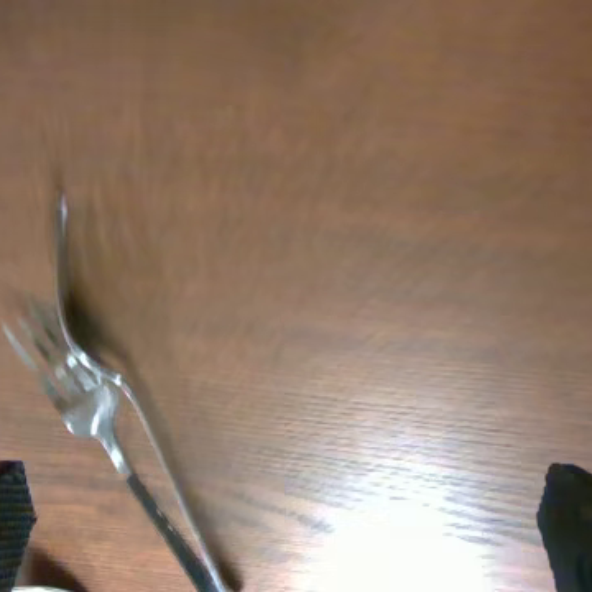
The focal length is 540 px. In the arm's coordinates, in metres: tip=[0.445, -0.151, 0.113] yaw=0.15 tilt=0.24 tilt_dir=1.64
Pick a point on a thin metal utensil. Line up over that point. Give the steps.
Thin metal utensil: pixel (84, 387)
Going straight down, the gripper lands at: (275, 323)
Gap right in the picture: about -0.078 m
Gap up in the picture: about -0.028 m
Picture right, in the arm's axes = (cos(yaw), sin(yaw)) = (cos(0.15), sin(0.15)) = (0.989, 0.149)
Picture up, in the arm's axes = (-sin(yaw), cos(yaw)) = (-0.149, 0.989)
Move = gap right * picture right + gap up * picture up = -0.078 * (0.989, 0.149) + (-0.028) * (-0.149, 0.989) = (-0.073, -0.039) m
Target = tip + move = (0.445, -0.151) + (-0.073, -0.039) = (0.372, -0.190) m
Length of the move = sqrt((-0.073)^2 + (-0.039)^2) = 0.083 m
Already lined up (within 0.02 m)? 0.083 >= 0.02, so no
